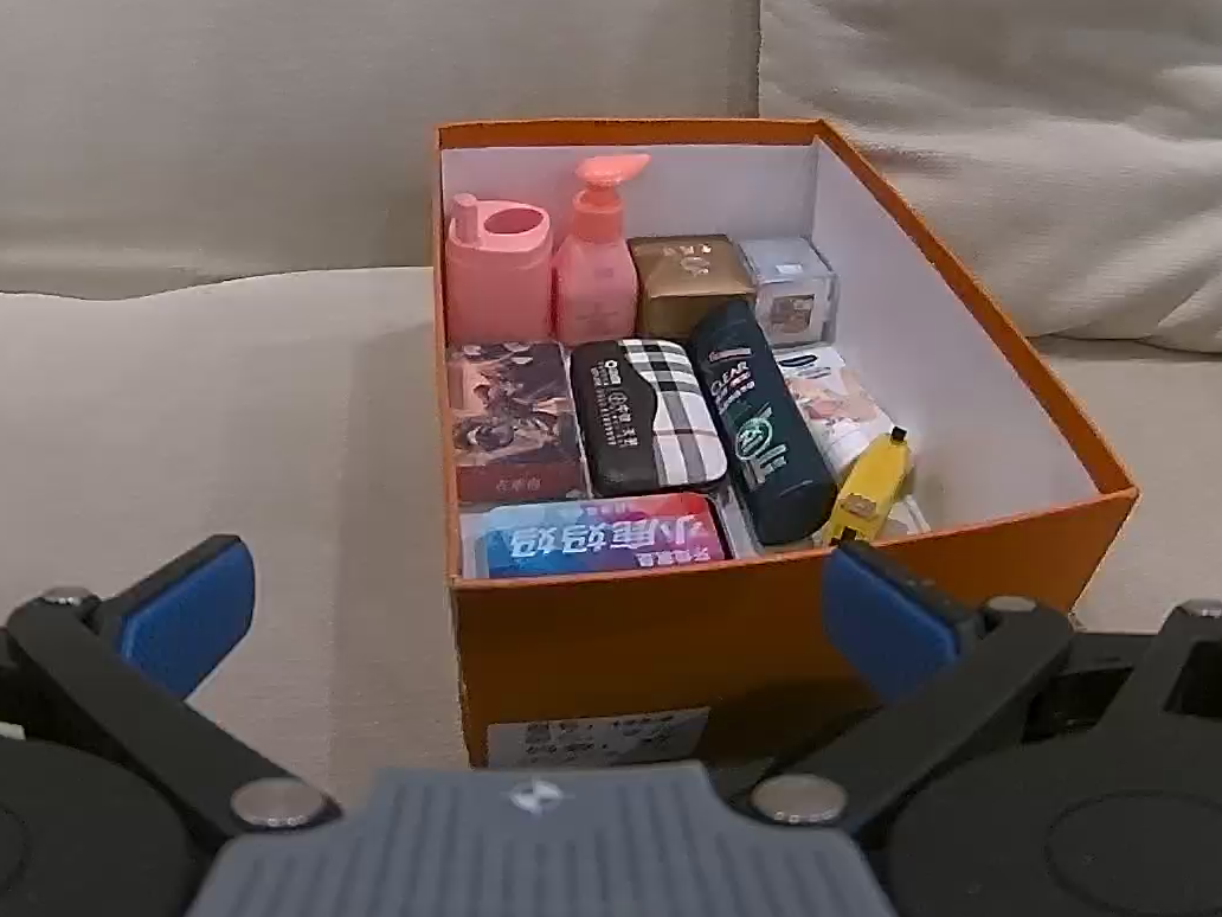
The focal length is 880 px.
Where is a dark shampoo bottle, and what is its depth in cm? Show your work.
Position in the image: (764, 435)
Edge pixels: (721, 439), (797, 407)
Apparent span = √((797 − 721)² + (439 − 407)²) = 82 px
Real span ≈ 3.9 cm
Distance = focal length × real span ÷ apparent span = 880 × 3.9 ÷ 82 = 41.9 cm
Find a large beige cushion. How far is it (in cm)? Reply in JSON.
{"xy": [1030, 57], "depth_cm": 49.4}
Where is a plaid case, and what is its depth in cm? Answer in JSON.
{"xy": [653, 412], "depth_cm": 42.9}
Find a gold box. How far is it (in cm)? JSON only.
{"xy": [690, 281], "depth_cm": 47.1}
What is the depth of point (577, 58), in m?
0.592
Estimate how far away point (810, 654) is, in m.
0.235
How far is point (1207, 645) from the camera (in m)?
0.068
